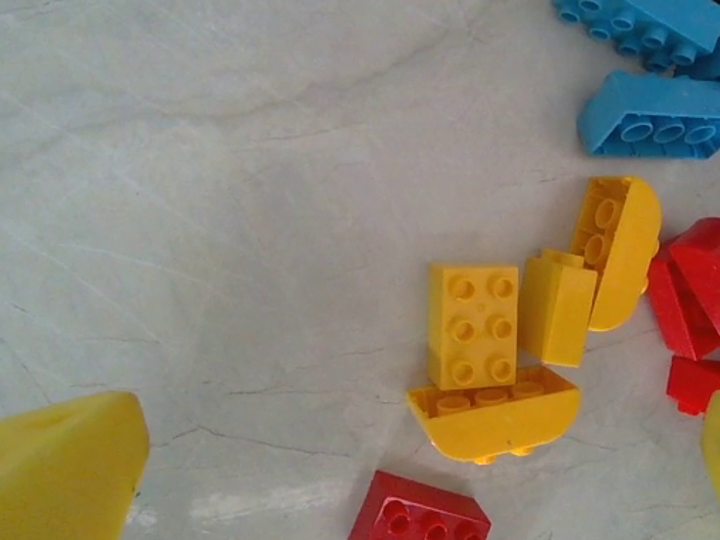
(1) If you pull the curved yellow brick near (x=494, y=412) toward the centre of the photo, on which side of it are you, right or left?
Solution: left
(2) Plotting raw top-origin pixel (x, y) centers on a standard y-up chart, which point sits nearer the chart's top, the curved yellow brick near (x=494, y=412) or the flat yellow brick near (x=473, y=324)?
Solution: the curved yellow brick
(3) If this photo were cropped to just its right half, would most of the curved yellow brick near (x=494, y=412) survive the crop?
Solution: yes
